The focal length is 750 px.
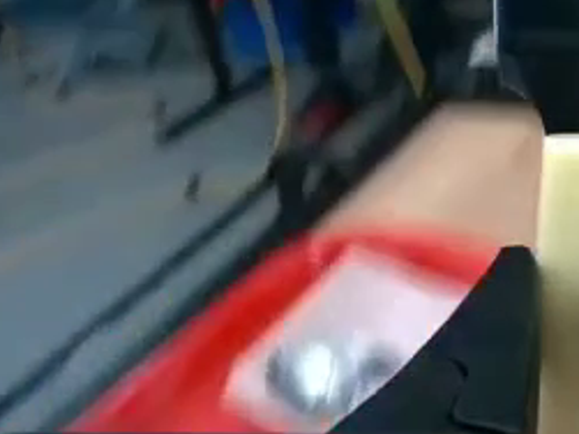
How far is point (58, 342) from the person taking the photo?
1960 mm

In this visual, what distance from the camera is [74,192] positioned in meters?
2.630

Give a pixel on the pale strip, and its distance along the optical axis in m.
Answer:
(573, 305), 0.090 m

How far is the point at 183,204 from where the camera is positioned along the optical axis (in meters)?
2.376

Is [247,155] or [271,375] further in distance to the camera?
[247,155]

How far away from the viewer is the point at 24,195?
8.886ft

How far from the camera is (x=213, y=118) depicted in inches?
112.93

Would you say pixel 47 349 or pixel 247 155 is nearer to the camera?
pixel 47 349

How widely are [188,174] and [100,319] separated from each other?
26.55 inches

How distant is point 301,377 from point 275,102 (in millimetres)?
2478

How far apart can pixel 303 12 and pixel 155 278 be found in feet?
3.519

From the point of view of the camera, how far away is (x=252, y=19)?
304.5 centimetres

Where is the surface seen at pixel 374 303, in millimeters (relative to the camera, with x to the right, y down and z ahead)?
(52, 52, 456)

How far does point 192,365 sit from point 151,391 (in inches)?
1.04

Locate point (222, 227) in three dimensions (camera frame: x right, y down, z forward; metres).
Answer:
(-0.172, 0.025, 2.198)

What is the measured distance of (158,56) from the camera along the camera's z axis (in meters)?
3.614

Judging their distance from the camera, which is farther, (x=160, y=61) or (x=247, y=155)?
(x=160, y=61)

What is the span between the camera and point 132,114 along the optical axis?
311.1 centimetres
